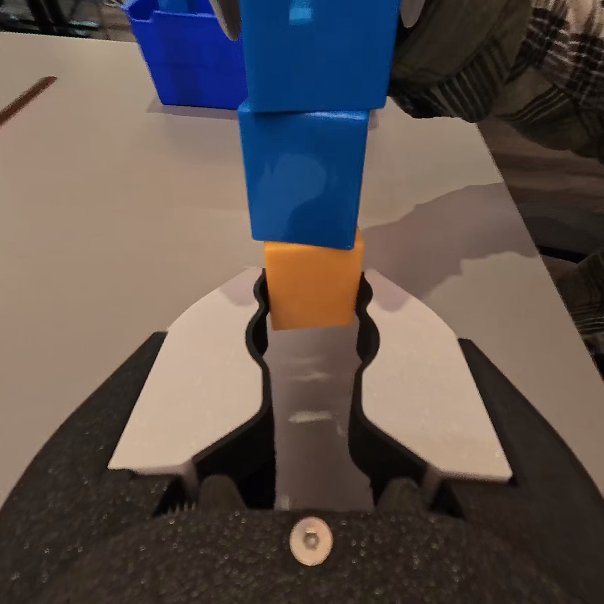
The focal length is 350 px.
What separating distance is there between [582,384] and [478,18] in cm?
24.4

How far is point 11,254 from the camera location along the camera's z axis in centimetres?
29.8

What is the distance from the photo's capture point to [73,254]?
0.988ft

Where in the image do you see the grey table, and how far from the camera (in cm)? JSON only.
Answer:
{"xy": [54, 242], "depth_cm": 30.9}

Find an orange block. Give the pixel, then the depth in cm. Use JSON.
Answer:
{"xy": [311, 287], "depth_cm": 11.6}

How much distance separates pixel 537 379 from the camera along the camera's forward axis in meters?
0.24

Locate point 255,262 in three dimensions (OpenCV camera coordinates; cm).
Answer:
(-3.8, -3.5, 30.3)

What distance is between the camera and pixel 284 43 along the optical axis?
70 mm

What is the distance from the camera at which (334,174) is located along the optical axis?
0.09 m

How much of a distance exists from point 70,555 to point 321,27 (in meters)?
0.10

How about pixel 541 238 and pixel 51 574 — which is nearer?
pixel 51 574

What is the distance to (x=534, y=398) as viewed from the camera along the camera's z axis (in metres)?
0.23

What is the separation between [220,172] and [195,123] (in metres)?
0.11

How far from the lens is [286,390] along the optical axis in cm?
23.4

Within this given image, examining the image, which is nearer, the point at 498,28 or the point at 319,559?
the point at 319,559

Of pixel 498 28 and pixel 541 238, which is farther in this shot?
pixel 541 238

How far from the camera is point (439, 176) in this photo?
393 mm

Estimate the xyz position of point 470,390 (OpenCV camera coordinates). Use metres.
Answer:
(0.038, 0.019, 0.077)

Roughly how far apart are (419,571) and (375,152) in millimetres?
437
